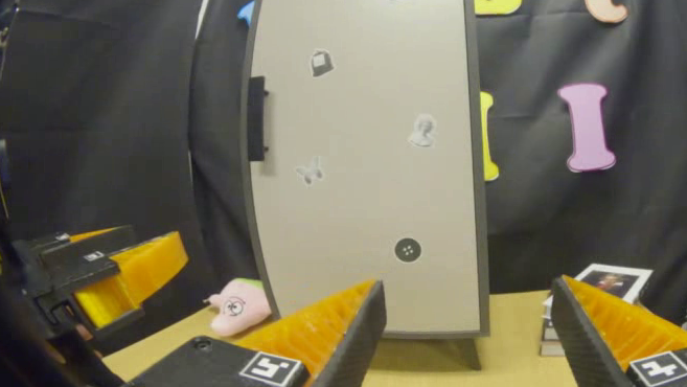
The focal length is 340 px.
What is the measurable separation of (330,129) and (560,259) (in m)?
0.896

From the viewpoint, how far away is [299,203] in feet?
1.788

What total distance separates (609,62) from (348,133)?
0.895 meters

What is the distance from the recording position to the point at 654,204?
72.6cm

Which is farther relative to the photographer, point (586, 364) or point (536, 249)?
point (536, 249)

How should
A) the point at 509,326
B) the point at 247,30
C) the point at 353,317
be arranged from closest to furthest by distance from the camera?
the point at 353,317, the point at 509,326, the point at 247,30

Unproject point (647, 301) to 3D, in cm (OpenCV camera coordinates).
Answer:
(100.7, 50.3, 77.3)

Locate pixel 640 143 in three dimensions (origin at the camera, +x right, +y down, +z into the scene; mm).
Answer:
(902, -157, 725)

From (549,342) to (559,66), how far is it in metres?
0.901

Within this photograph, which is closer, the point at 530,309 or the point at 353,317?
the point at 353,317

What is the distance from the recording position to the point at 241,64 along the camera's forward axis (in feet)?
3.701

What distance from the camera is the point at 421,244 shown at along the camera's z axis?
48.0 cm

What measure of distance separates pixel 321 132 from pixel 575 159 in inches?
31.31

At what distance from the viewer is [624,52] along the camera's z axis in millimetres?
678

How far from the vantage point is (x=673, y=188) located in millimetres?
675

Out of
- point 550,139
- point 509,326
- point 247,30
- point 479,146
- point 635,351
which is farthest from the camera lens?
point 247,30

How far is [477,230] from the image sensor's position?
17.58 inches

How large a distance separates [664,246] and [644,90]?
2.045ft

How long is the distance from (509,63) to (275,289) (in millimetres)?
978

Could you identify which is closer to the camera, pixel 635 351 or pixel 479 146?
pixel 635 351

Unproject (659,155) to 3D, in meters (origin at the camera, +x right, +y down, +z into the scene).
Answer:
(0.958, -0.110, 0.689)

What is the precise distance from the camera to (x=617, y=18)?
670 mm

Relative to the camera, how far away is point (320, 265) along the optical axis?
55.3cm
